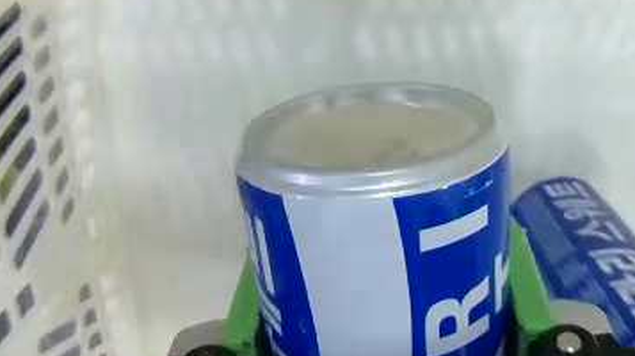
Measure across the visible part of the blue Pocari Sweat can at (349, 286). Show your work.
Physical span ~ 4.5 cm
Edges: (260, 288), (507, 285)
Apparent span = sqrt((507 - 260)**2 + (288 - 285)**2) = 247 px
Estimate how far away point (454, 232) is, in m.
0.103
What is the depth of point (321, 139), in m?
0.114
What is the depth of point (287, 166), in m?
0.104
